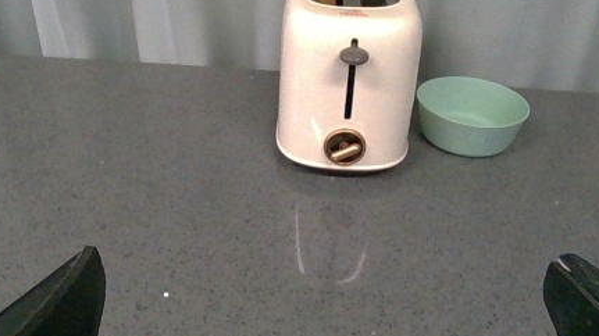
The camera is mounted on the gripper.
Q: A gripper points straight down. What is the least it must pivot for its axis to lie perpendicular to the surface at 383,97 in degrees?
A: 90 deg
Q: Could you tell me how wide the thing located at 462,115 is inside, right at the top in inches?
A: 4.8 in
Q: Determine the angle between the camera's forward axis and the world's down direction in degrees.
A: 57 deg
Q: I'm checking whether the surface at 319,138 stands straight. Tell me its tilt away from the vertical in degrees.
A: 3 deg
